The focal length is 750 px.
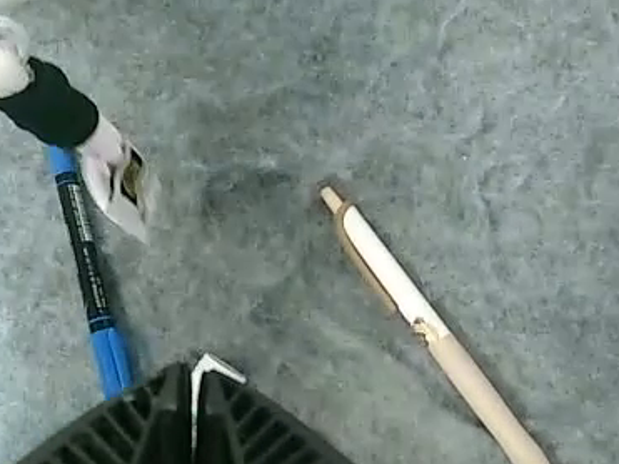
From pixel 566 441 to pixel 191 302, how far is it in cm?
15.4

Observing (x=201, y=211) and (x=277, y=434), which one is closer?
(x=277, y=434)

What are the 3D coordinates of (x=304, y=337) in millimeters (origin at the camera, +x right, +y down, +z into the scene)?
(-2, 43, 303)

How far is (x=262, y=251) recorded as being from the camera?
12.36 inches

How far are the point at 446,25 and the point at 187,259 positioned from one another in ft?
0.473

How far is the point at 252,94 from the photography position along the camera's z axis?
329mm

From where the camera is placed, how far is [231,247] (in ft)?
1.040

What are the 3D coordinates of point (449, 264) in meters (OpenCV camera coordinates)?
(0.054, 0.013, 0.299)

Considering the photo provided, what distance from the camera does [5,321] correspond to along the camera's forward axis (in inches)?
12.99

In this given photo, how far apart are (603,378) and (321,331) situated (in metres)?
0.104

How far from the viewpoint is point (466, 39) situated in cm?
31.7

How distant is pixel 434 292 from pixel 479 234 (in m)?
0.029

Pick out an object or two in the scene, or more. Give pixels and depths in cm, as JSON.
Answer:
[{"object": "beige pen", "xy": [431, 341], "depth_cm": 28.8}, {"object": "blue pen", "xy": [89, 291], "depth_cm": 31.6}]

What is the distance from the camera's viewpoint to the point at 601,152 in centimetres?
29.8

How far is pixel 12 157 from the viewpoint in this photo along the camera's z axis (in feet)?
1.132

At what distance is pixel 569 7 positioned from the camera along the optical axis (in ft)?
1.023
